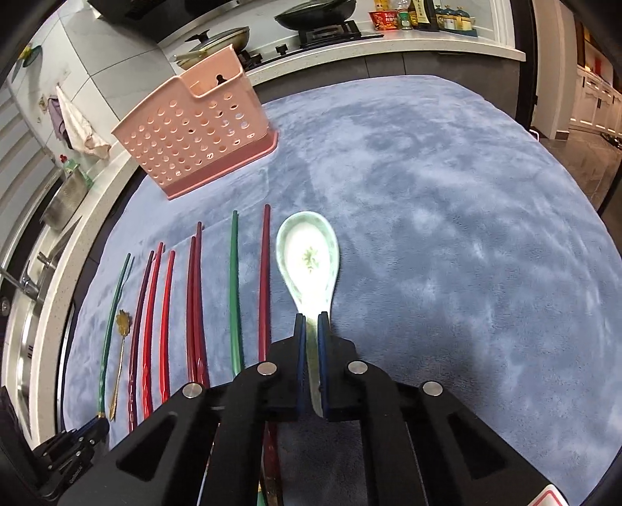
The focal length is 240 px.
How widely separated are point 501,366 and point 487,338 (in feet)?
0.059

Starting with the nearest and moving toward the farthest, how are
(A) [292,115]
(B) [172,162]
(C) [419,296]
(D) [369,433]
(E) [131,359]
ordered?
(D) [369,433], (C) [419,296], (E) [131,359], (B) [172,162], (A) [292,115]

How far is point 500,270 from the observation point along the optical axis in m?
0.112

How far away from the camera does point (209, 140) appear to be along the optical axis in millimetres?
239

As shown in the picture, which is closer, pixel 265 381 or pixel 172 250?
pixel 265 381

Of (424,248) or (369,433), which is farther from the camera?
(424,248)

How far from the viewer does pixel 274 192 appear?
213 millimetres

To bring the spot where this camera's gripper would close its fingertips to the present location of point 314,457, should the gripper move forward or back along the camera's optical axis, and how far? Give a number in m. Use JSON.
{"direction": "back", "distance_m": 0.033}

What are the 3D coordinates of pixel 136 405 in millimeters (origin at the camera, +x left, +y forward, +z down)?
(156, 141, 127)

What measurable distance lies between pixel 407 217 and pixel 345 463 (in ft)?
0.503

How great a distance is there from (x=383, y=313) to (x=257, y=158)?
23.3 cm

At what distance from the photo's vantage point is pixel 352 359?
0.272ft

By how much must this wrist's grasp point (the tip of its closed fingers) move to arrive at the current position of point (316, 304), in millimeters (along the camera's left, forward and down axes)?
(-1, 11, -11)

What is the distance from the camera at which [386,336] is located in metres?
0.120

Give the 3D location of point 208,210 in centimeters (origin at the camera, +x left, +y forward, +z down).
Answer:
(11.2, 24.0, -5.5)

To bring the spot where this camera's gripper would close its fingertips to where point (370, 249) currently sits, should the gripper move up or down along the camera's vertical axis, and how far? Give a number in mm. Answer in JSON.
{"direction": "up", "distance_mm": 44}

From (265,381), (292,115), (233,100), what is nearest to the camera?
(265,381)

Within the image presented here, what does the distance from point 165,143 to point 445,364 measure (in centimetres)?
34.0

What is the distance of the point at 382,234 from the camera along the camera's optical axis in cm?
15.1

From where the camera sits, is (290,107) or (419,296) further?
(290,107)

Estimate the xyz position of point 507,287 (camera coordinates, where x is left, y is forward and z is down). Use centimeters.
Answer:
(-11.3, 10.6, 1.5)

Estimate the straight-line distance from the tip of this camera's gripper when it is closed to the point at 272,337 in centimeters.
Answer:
3.0

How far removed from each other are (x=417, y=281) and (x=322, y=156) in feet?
0.505

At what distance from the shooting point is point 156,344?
167 millimetres

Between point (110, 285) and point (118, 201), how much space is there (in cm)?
32.5

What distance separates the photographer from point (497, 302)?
0.104 m

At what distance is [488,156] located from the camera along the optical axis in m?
0.154
